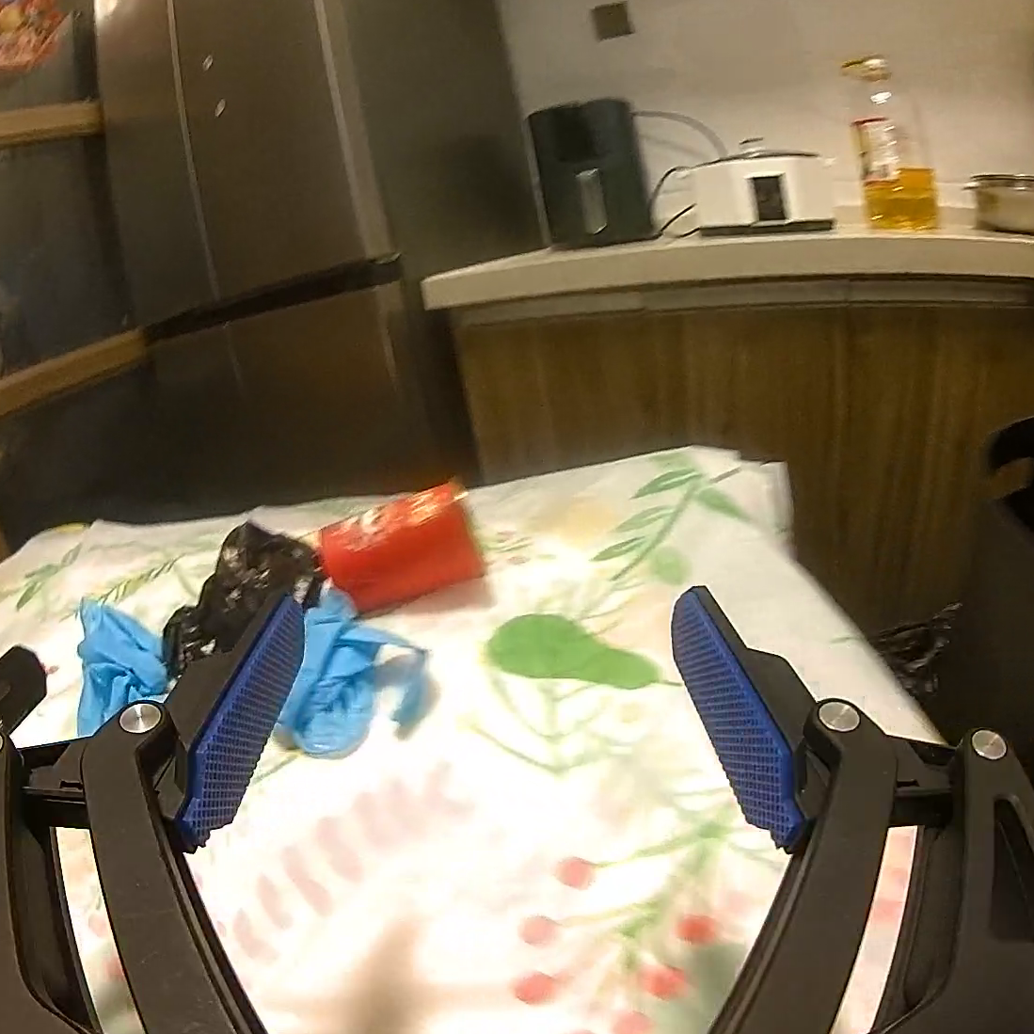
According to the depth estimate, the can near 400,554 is 30.5 cm from the camera.
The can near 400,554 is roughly 5.6 cm across.
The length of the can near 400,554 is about 8.4 cm.
